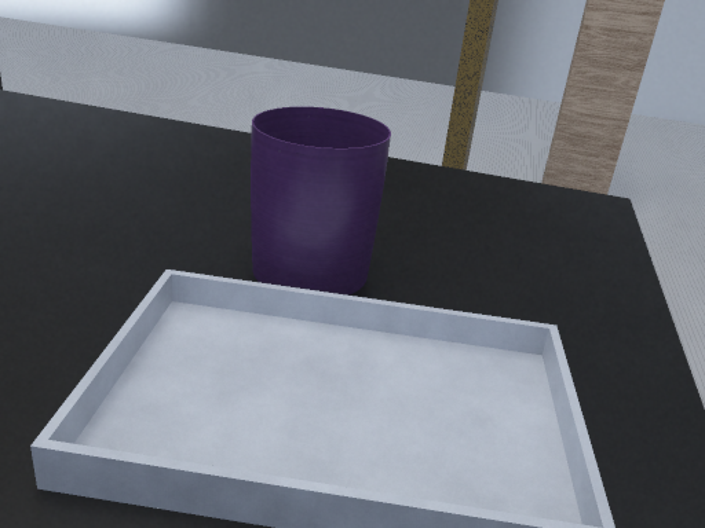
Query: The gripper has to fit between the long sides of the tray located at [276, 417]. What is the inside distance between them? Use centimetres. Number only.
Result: 16.3
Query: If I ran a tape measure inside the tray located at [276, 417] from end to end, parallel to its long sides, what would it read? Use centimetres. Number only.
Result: 25.3
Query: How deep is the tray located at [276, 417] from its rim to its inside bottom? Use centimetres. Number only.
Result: 2.1
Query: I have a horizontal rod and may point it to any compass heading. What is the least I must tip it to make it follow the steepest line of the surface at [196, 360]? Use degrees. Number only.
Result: 0
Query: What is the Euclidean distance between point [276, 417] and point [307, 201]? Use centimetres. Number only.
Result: 15.2
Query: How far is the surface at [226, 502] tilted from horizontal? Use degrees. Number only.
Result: 90
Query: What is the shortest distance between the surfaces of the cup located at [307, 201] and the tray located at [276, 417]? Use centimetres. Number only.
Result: 2.9
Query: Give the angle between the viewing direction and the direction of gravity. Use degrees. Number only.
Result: 62
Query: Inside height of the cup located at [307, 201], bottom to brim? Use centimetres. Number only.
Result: 11.3
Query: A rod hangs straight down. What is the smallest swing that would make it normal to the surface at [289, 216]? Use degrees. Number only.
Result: 88
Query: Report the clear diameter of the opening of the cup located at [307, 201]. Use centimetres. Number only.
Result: 9.6
